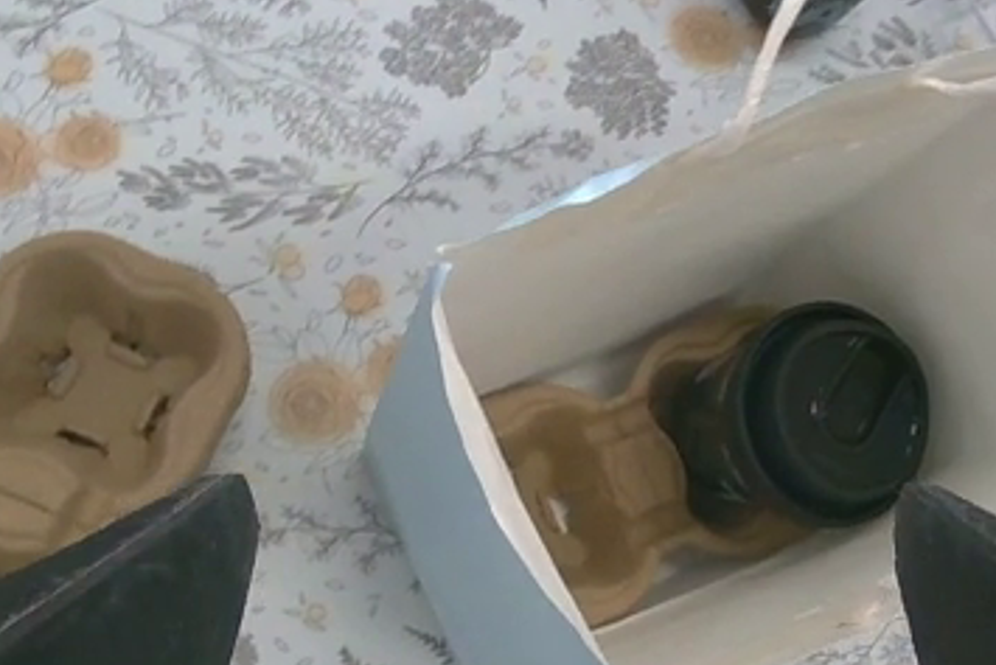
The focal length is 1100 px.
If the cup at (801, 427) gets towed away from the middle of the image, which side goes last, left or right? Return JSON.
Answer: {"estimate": "left"}
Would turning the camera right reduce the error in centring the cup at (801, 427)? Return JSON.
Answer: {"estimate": "yes"}
